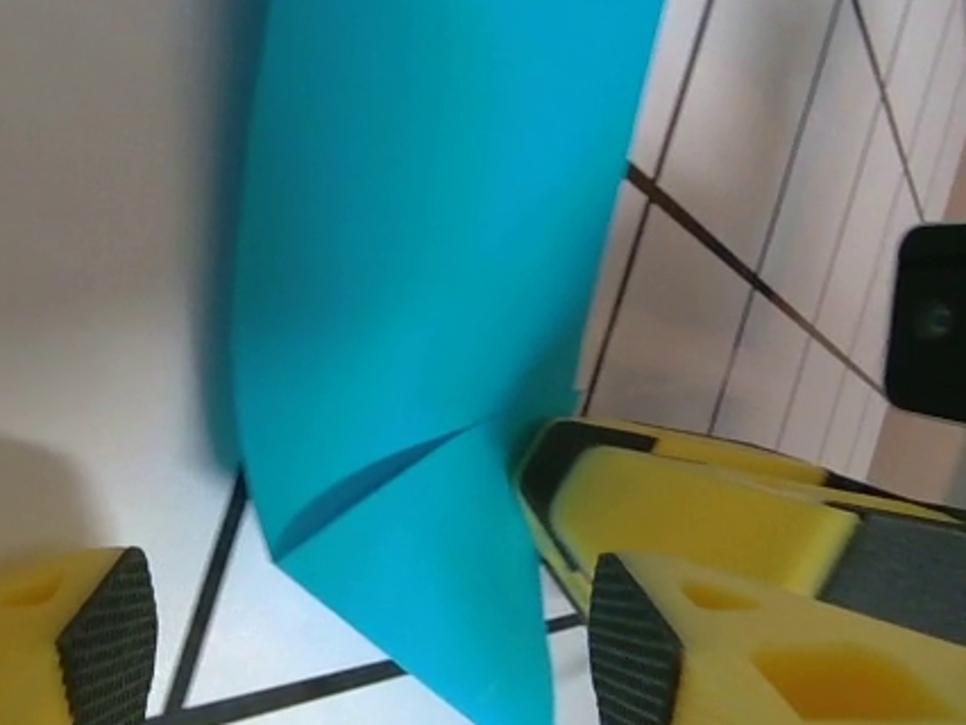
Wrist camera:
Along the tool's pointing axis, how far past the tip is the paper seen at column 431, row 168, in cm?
4.7 cm.

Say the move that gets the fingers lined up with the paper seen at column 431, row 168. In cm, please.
Right by 0.8 cm / up by 2.9 cm.

